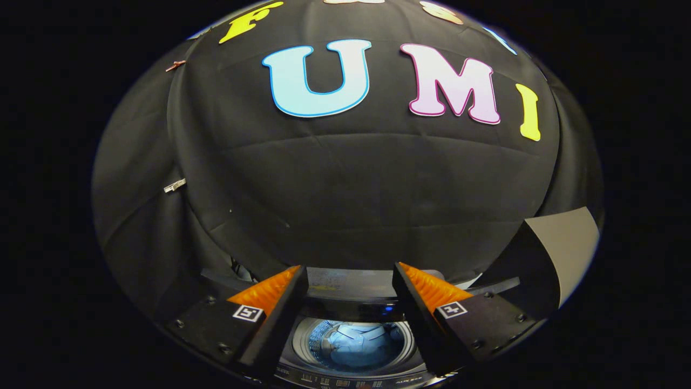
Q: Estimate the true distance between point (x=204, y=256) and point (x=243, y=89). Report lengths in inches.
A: 31.0 inches
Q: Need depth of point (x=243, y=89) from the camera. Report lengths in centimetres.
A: 36.8 centimetres
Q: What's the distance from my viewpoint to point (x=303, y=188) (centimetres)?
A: 54.8 centimetres
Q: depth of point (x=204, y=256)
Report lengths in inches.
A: 22.2 inches
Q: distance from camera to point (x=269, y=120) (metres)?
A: 0.434 metres
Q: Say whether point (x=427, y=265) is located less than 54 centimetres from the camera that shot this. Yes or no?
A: No
